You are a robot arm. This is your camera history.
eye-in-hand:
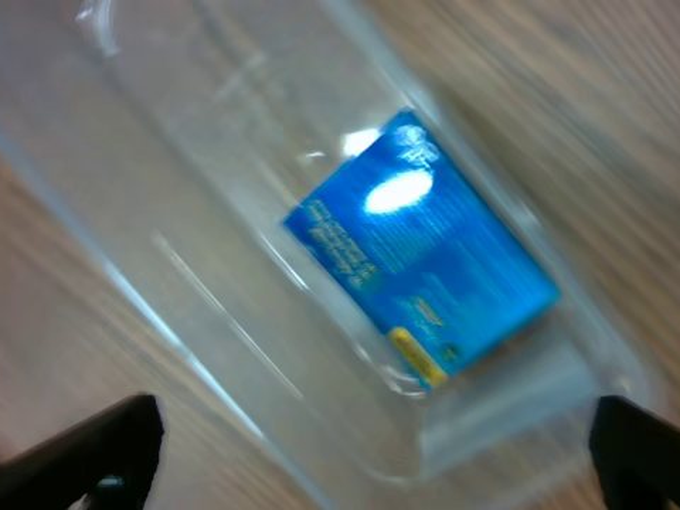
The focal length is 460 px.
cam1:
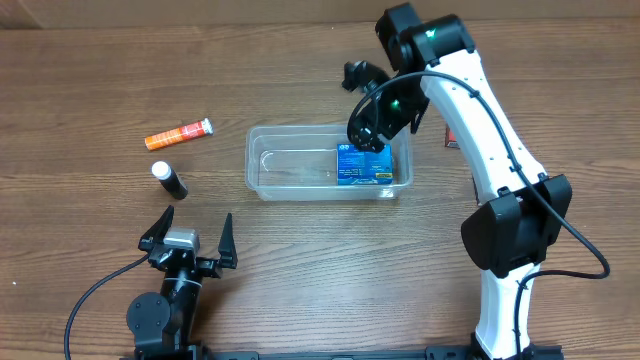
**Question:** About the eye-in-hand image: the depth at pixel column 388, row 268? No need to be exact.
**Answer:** About 220 mm from the camera.

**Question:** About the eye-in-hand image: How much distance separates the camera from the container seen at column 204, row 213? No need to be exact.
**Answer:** 278 mm or so.

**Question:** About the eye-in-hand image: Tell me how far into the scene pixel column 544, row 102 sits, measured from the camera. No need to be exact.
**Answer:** I'd estimate 218 mm.

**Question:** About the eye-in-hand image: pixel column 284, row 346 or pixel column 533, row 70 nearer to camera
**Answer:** It looks like pixel column 533, row 70 is nearer.

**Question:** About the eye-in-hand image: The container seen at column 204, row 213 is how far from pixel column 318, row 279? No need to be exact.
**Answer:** roughly 78 mm

